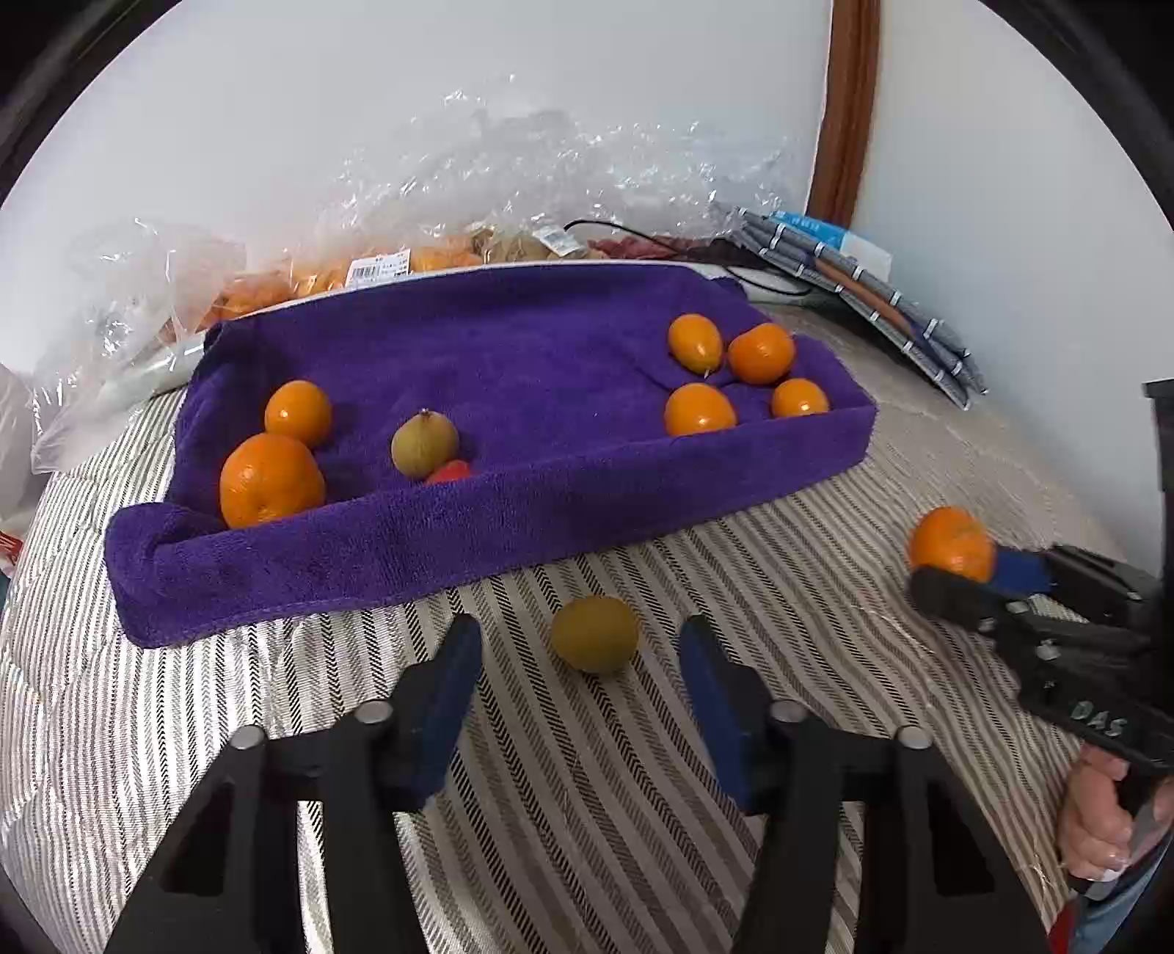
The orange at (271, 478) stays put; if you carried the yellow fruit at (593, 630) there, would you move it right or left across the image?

left

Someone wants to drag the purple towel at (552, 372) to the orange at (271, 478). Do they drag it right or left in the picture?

left

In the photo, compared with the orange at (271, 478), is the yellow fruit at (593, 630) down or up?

down

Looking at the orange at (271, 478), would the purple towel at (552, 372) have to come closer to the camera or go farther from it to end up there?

closer

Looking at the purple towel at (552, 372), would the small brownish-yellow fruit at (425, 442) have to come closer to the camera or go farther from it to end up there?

farther

